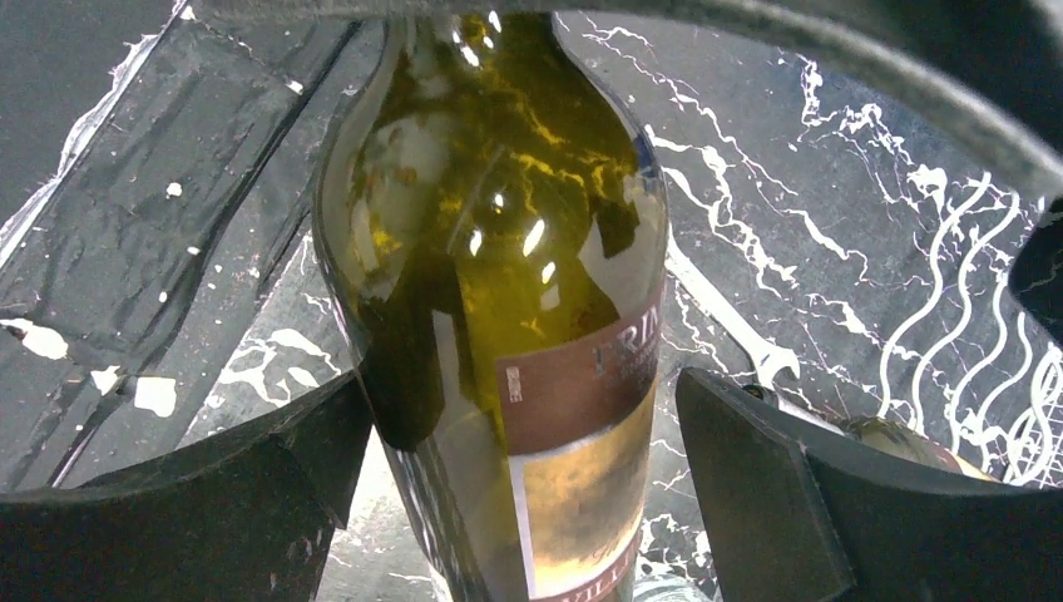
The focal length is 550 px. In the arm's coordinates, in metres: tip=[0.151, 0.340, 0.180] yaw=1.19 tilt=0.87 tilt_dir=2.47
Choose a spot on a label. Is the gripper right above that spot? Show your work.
Label: pixel (577, 388)
Going straight down, the gripper lands at: (525, 376)
Offset right in the picture: about -0.006 m, after correcting for the viewing angle (in raw pixels, the point is right of the landing spot)
Offset up in the picture: about 0.007 m, after correcting for the viewing angle (in raw pixels, the point is below the landing spot)
Picture right, in the arm's axes = (cos(yaw), sin(yaw)) = (cos(1.19), sin(1.19)) = (0.372, 0.928)
Picture up, in the arm's axes = (-sin(yaw), cos(yaw)) = (-0.928, 0.372)
Move = offset right * picture right + offset up * picture up = -0.006 * (0.372, 0.928) + 0.007 * (-0.928, 0.372) = (-0.009, -0.003) m
Target = tip + move = (0.151, 0.340) + (-0.009, -0.003) = (0.142, 0.337) m
Distance to move = sqrt((-0.009)^2 + (-0.003)^2) = 0.009 m
Lined up (within 0.02 m)? 0.009 < 0.02, so yes
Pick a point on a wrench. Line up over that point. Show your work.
Wrench: pixel (772, 358)
Going straight down, the gripper lands at: (525, 376)
Offset right in the picture: about 0.231 m
Offset up in the picture: about -0.028 m, after correcting for the viewing angle (in raw pixels, the point is above the landing spot)
Picture right, in the arm's axes = (cos(yaw), sin(yaw)) = (cos(1.19), sin(1.19)) = (0.372, 0.928)
Picture up, in the arm's axes = (-sin(yaw), cos(yaw)) = (-0.928, 0.372)
Move = offset right * picture right + offset up * picture up = 0.231 * (0.372, 0.928) + (-0.028) * (-0.928, 0.372) = (0.112, 0.204) m
Target = tip + move = (0.151, 0.340) + (0.112, 0.204) = (0.263, 0.544) m
Distance to move = sqrt(0.112^2 + 0.204^2) = 0.233 m
Lined up before the move (within 0.02 m)? 0.233 >= 0.02, so no
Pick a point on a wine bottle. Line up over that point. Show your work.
Wine bottle: pixel (493, 213)
Going straight down, the gripper lands at: (525, 376)
Offset right in the picture: about -0.025 m
Offset up in the picture: about 0.038 m
Picture right, in the arm's axes = (cos(yaw), sin(yaw)) = (cos(1.19), sin(1.19)) = (0.372, 0.928)
Picture up, in the arm's axes = (-sin(yaw), cos(yaw)) = (-0.928, 0.372)
Move = offset right * picture right + offset up * picture up = -0.025 * (0.372, 0.928) + 0.038 * (-0.928, 0.372) = (-0.045, -0.009) m
Target = tip + move = (0.151, 0.340) + (-0.045, -0.009) = (0.106, 0.331) m
Distance to move = sqrt((-0.045)^2 + (-0.009)^2) = 0.046 m
Lined up before the move (within 0.02 m)? 0.046 >= 0.02, so no
